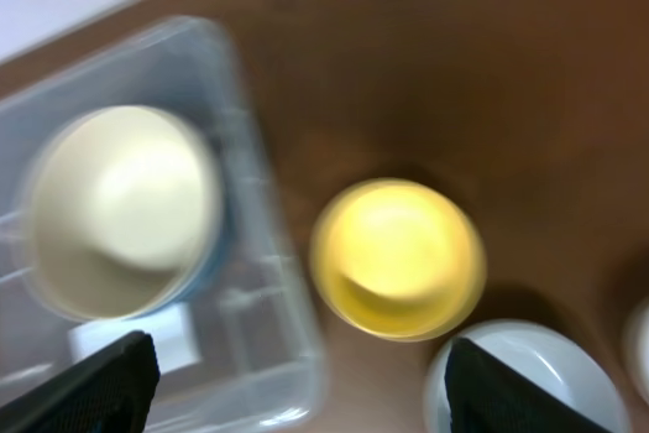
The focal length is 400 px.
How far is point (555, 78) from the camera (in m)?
0.348
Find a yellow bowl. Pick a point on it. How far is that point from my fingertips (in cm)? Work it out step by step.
Where the fingertips would meet: pixel (294, 368), depth ≈ 9.5 cm
Yellow bowl: pixel (396, 248), depth ≈ 34.8 cm
Ahead = object depth - fingertip depth = 34.8 - 9.5 = 25.3 cm
Right of the fingertips ≈ 8.8 cm
Down from the fingertips ≈ -1.1 cm
Distance = sqrt(ahead^2 + right^2 + down^2) = sqrt(25.3^2 + 8.8^2 + (-1.1)^2) = 26.8 cm
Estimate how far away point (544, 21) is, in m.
0.360
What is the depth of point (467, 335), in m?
0.321
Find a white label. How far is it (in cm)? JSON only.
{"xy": [166, 323], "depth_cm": 38.5}
